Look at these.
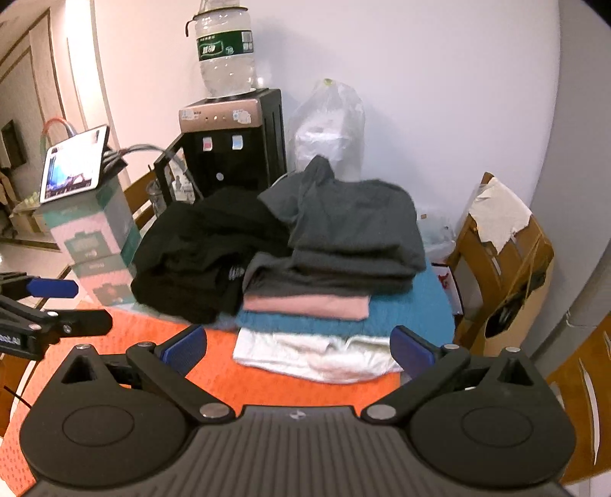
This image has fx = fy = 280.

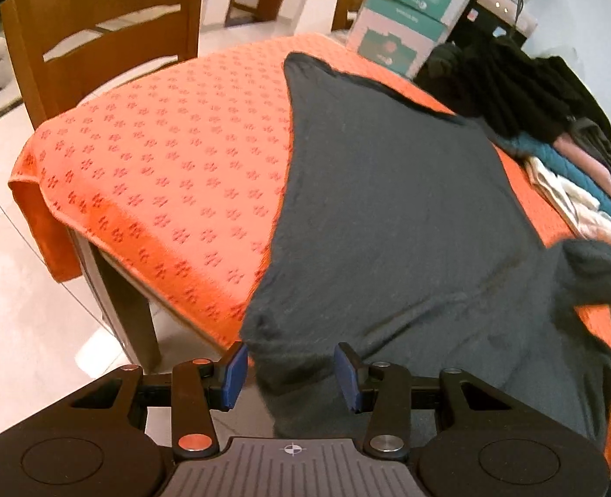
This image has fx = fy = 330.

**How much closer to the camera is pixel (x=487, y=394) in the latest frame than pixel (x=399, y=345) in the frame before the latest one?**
37 millimetres

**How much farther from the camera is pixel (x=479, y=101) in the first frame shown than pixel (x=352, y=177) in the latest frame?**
404 millimetres

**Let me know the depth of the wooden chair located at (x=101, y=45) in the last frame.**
about 387 millimetres

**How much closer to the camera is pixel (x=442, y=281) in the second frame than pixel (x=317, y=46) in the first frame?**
465 millimetres

